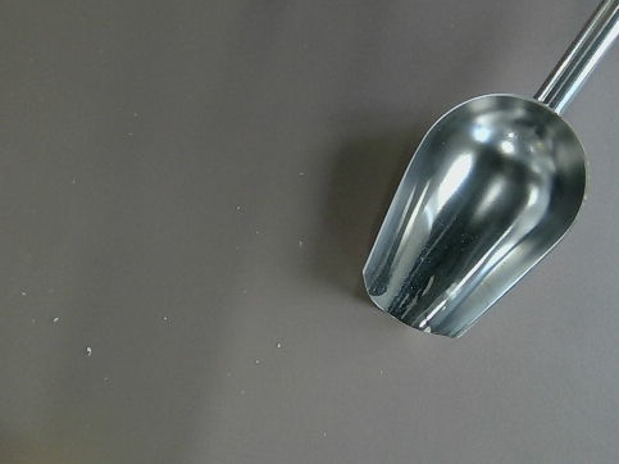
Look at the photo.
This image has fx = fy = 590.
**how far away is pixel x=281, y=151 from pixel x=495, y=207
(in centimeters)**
Close to 13 centimeters.

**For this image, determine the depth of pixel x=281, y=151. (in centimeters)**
Its depth is about 36 centimeters.

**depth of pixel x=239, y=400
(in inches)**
Around 14 inches.

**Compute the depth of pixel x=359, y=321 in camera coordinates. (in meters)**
Close to 0.36 meters.

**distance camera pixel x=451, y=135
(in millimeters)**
Pixel x=451, y=135 sits about 327 millimeters away.

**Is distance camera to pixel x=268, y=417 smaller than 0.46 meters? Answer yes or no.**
yes

